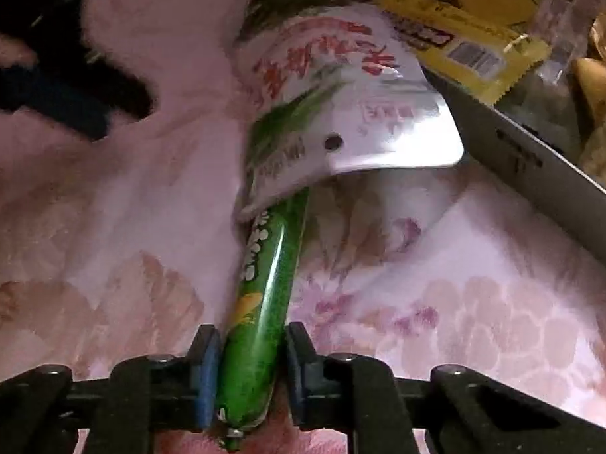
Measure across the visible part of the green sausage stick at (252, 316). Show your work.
Actual span ≈ 1.5 cm
Opposite edges: (232, 313), (286, 323)
Span in pixels = √((286 − 232)² + (323 − 313)²) = 55 px
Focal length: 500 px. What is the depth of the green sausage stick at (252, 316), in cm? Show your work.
Distance from the camera = focal length × actual span / span in pixels = 500 × 1.5 / 55 = 13.6 cm
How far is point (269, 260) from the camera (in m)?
0.148
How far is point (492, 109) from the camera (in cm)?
17.7
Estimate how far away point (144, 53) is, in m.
0.278
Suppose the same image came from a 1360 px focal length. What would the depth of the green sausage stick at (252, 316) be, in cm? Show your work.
Distance from the camera = focal length × actual span / span in pixels = 1360 × 1.5 / 55 = 37.1 cm
